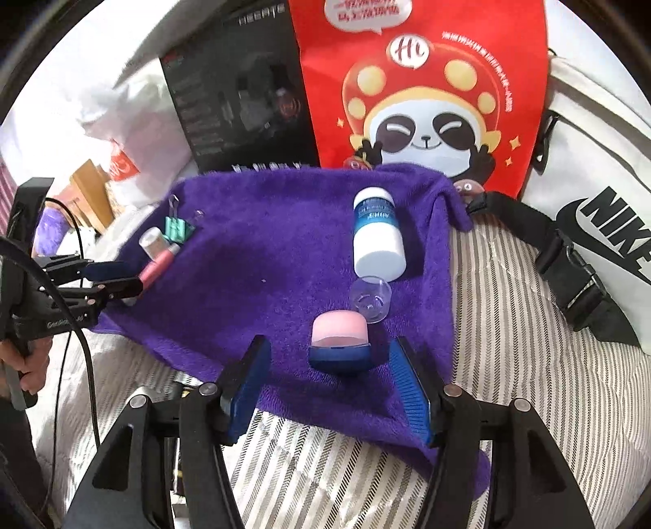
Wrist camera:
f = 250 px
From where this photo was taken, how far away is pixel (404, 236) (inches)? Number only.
8.1

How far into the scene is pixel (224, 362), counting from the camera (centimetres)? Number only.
15.7

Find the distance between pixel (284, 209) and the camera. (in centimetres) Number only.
25.2

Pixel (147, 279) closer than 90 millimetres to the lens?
no

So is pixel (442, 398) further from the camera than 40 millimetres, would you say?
yes

